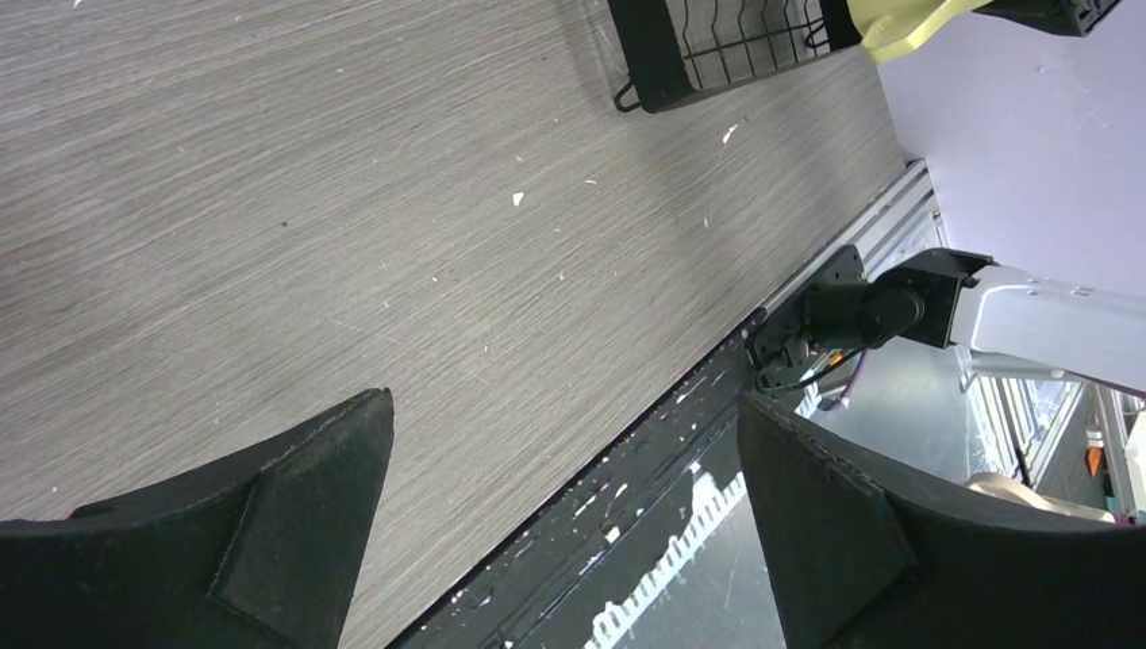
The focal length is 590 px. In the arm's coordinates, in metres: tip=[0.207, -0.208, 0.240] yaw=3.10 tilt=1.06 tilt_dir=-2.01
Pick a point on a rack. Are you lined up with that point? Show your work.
Rack: at (702, 46)
Spot straight below the gripper: (344, 377)
Error right in the picture ≈ 0.270 m
Error up in the picture ≈ 0.270 m
Picture right, in the arm's axes = (cos(yaw), sin(yaw)) = (cos(3.10), sin(3.10)) = (-0.999, 0.042)
Picture up, in the arm's axes = (-sin(yaw), cos(yaw)) = (-0.042, -0.999)
Move = error right * picture right + error up * picture up = 0.270 * (-0.999, 0.042) + 0.270 * (-0.042, -0.999) = (-0.281, -0.258) m
New position = tip + move = (0.207, -0.208) + (-0.281, -0.258) = (-0.074, -0.466) m
Length of the move = sqrt((-0.281)^2 + (-0.258)^2) = 0.381 m
Lined up (within 0.02 m)? 0.381 >= 0.02, so no
